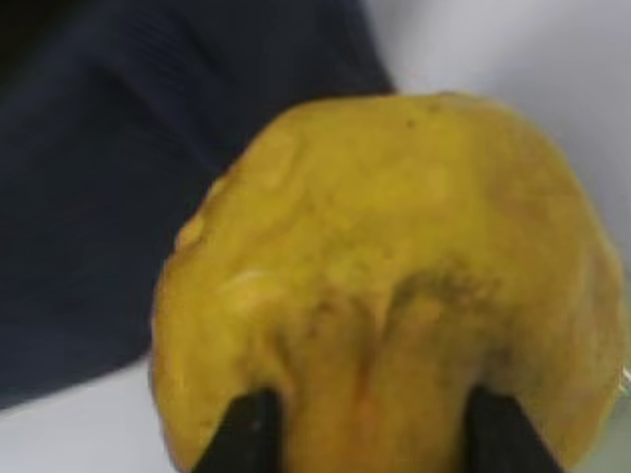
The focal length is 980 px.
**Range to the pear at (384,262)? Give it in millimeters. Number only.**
116

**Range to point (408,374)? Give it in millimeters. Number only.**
108

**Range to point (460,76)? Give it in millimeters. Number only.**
365

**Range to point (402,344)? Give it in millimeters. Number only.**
110

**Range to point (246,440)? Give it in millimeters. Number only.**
102

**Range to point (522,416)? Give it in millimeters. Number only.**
108

